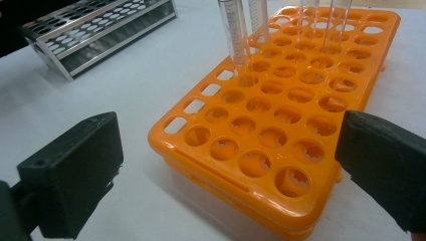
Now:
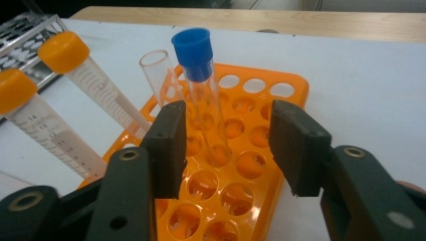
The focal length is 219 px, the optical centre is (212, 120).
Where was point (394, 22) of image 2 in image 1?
out of view
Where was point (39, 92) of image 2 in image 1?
[140, 37]
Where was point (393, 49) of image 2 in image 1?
out of view
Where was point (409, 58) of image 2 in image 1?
out of view
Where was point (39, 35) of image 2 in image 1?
out of view
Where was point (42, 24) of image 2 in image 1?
out of view
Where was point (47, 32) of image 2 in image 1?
out of view
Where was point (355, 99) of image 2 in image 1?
out of view
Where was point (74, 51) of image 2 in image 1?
out of view
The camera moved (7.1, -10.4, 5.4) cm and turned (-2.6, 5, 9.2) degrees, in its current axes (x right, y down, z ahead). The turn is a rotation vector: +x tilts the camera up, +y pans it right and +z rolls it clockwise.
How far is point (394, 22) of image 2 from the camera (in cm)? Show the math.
Same point in image 1: out of view, so can't triangulate
Estimated depth ≈ 29.0 cm
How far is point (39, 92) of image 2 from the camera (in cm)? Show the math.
Same point in image 1: (140, 37)
Lens distortion: small
Corrected for the turn = (140, 37) rotated by (2.6, -5, -9.2) degrees = (103, 37)
Disparity in x = 103 - 39 = 64 px
Pixels from centre = 103 - 212 = -109 px
Depth = (focal length · move right - pixels from centre · move ahead) / disparity = (219 · 7.1 - (-109) · 5.4) / 64 = (1554.9 - (-588.6)) / 64 = 2143.5 / 64 = 33.5 cm
